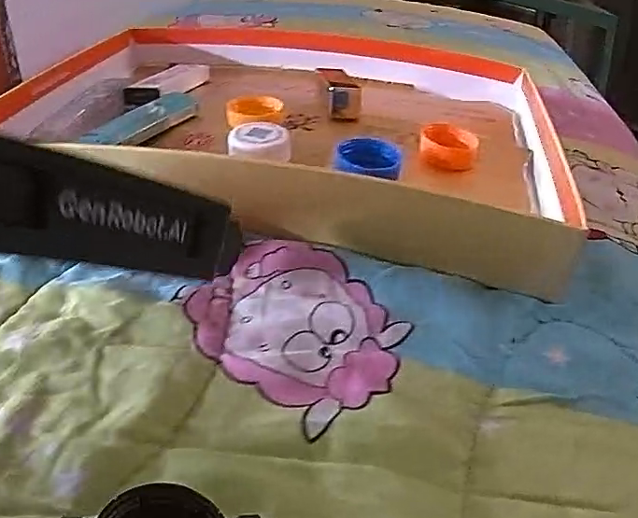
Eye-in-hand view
In the comparison between the spot at pixel (473, 217) and the spot at pixel (632, 421), the closer to the camera is the spot at pixel (632, 421).
Relative to the camera, the spot at pixel (8, 203) sits at a depth of 8.1 cm.
The scene depth at the spot at pixel (280, 516) is 13.0 cm.
